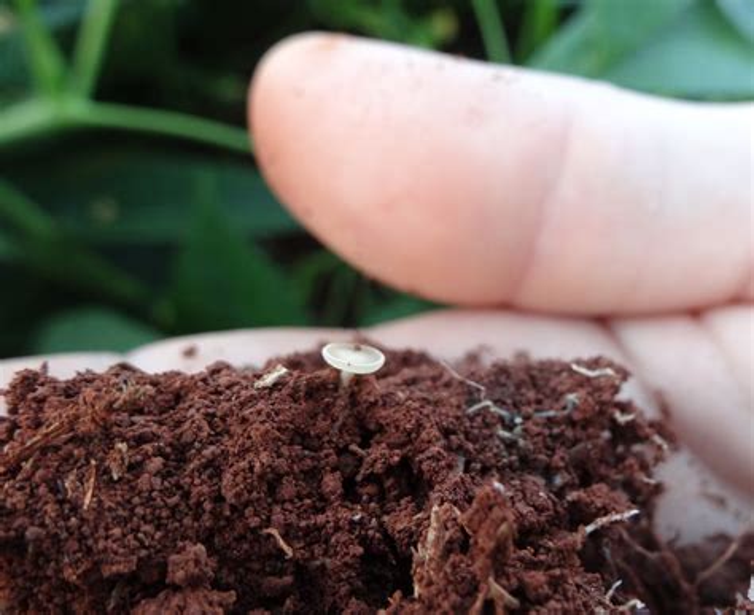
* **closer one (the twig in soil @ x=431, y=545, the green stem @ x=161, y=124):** twig in soil
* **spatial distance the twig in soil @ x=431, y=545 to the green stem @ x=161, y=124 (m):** 0.110
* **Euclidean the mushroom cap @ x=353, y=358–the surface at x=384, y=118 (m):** 0.043
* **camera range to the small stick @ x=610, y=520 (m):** 0.107
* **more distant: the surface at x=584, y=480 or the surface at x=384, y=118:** surface at x=384, y=118
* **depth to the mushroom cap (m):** 0.106
